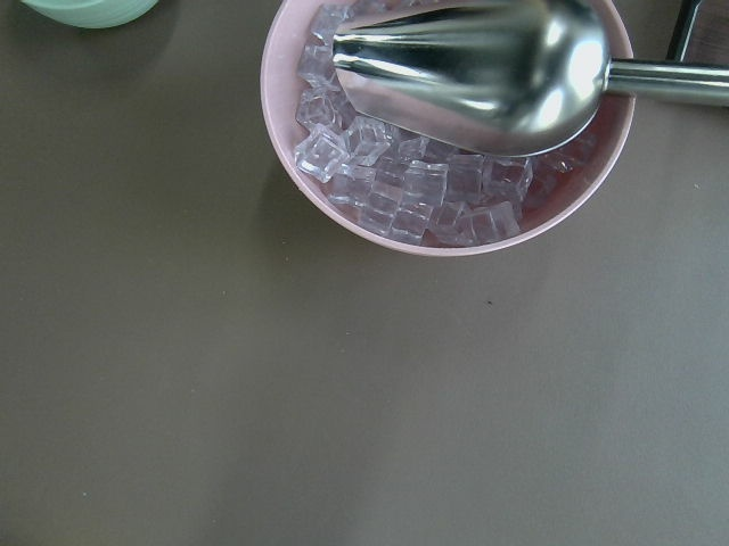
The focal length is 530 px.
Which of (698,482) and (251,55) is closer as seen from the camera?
(698,482)

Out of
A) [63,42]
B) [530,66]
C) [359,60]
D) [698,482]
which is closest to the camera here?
[530,66]

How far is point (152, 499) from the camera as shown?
33.9cm

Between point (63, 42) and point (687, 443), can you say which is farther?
point (63, 42)

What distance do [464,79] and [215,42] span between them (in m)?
0.219

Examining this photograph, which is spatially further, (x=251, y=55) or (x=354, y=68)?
(x=251, y=55)

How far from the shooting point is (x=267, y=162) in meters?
0.378

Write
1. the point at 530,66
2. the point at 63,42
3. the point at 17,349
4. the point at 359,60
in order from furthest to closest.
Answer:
the point at 63,42
the point at 17,349
the point at 359,60
the point at 530,66

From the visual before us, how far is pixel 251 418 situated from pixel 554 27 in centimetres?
28.6

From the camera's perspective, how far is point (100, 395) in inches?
13.88

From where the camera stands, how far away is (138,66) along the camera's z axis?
39.6 centimetres

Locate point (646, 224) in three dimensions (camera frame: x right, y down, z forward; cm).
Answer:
(19.0, -3.2, 35.7)

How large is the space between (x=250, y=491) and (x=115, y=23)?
0.341 meters

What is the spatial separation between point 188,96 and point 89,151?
0.083 metres

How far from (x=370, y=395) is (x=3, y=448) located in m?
0.247

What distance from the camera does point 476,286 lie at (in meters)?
0.355

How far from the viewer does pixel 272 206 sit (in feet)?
1.219

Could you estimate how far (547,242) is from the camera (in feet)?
1.174

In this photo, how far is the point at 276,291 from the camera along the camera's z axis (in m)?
0.360

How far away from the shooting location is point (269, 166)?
0.377 metres

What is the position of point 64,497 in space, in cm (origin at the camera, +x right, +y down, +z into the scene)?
(-19.6, 14.8, 34.1)

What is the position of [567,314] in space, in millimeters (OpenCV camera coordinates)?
(134, 29, 348)

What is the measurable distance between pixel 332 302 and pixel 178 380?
0.377ft
